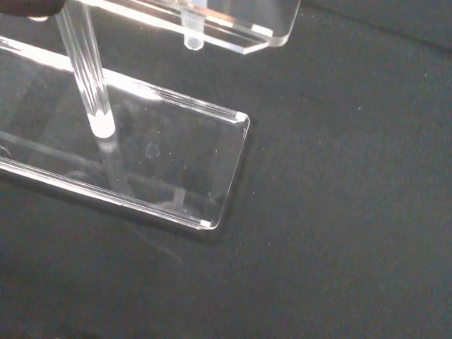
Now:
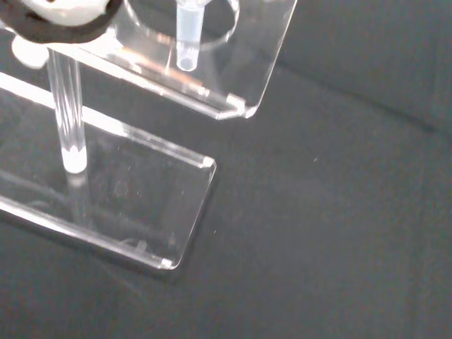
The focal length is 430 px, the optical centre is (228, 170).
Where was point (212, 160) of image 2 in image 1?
[246, 115]
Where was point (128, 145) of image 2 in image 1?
[156, 105]
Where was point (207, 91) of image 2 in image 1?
[230, 24]
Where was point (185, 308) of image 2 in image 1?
[226, 270]
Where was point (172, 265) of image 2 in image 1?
[211, 226]
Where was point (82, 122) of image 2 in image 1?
[104, 83]
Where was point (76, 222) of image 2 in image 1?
[110, 188]
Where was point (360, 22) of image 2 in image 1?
out of view
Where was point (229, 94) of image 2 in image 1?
[254, 25]
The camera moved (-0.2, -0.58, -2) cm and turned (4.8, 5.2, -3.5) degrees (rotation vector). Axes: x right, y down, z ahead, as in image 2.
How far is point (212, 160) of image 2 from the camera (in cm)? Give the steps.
Same point in image 1: (246, 115)
Lens distortion: small
Corrected for the turn = (246, 115) rotated by (-4.8, -5.2, 3.5) degrees = (209, 151)
Disparity in y = 151 − 160 = -9 px, too small to triangulate
Estimated depth ≈ 36.5 cm
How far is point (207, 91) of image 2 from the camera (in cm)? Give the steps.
Same point in image 1: (230, 24)
Lens distortion: small
Corrected for the turn = (230, 24) rotated by (-4.8, -5.2, 3.5) degrees = (199, 62)
Disparity in y = 62 − 91 = -29 px
Pixels from centre = 62 − 170 = -108 px
Depth = (focal length × move down − pixels from centre × move ahead) ÷ disparity = (430 × (-0.58) − (-108) × (-2)) ÷ (-29) = (-249.4 − 216) ÷ (-29) = -465.4 ÷ (-29) = 16.0 cm
